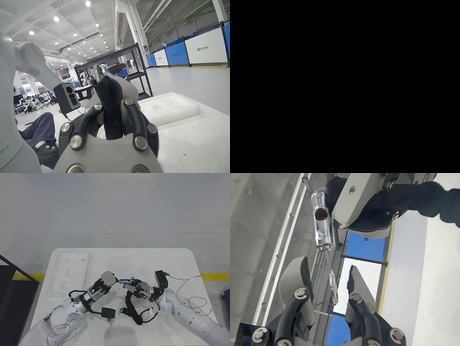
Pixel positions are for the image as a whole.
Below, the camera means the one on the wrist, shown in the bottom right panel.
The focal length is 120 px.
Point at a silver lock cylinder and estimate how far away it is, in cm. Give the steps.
Pixel: (320, 218)
Edge pixels: (318, 188), (326, 249)
Size in the image = sqrt((326 - 318)**2 + (249 - 188)**2) = 62 px
Actual size ~ 5.9 cm
Distance from the camera = focal length * actual size / size in the image = 120 * 5.9 / 62 = 11.4 cm
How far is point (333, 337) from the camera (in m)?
2.791
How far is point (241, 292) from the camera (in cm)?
344.3
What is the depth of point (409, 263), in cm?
180.7
